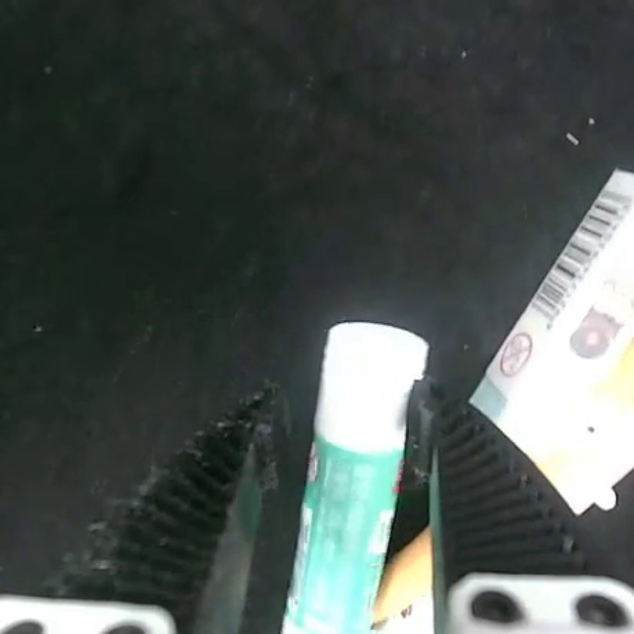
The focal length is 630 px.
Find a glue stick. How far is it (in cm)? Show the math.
Location: (373, 362)
Endpoints: (306, 489), (394, 504)
Size in pixels = sqrt((394 - 306)^2 + (504 - 489)^2) = 89 px
Physical size ≈ 1.9 cm
Depth = focal length * physical size / size in pixels = 630 * 1.9 / 89 = 13.4 cm
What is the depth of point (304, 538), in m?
0.136
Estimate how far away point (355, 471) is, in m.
0.128
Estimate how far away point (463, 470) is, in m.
0.106
